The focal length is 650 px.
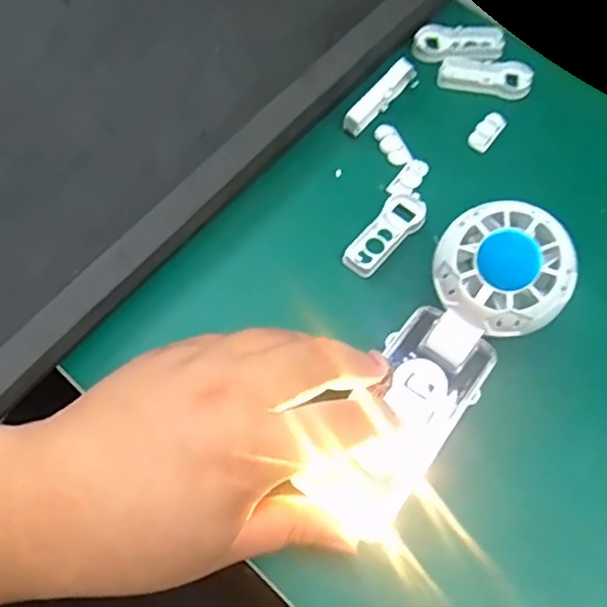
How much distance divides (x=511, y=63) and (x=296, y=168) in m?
0.156

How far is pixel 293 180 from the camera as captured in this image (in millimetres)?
377

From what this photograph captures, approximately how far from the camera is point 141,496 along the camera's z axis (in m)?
0.226

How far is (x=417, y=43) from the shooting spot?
41.5cm

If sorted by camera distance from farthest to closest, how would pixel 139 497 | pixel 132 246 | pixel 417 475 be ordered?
1. pixel 132 246
2. pixel 417 475
3. pixel 139 497

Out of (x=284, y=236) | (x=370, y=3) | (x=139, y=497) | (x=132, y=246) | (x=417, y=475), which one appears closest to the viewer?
(x=139, y=497)

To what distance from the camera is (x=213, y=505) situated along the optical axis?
0.228 meters

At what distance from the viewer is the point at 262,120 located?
1.181ft

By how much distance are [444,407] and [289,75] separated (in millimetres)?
212

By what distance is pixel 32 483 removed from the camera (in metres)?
0.229

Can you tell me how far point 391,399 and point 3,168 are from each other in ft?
0.869

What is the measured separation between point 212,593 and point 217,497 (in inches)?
3.00

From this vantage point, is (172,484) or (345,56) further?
(345,56)

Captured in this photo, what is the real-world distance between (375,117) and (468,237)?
5.19 inches

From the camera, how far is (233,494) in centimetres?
22.9

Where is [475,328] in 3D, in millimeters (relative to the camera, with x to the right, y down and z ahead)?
(82, 12, 307)

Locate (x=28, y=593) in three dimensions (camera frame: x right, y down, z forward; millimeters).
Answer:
(-101, 106, 236)

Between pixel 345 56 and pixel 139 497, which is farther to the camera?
pixel 345 56

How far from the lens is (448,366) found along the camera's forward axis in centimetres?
30.4

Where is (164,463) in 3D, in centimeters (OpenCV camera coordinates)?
(-4.9, 5.7, 22.8)

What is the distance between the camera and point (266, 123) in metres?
0.360

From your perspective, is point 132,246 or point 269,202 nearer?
point 132,246

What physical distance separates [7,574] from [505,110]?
0.356 m
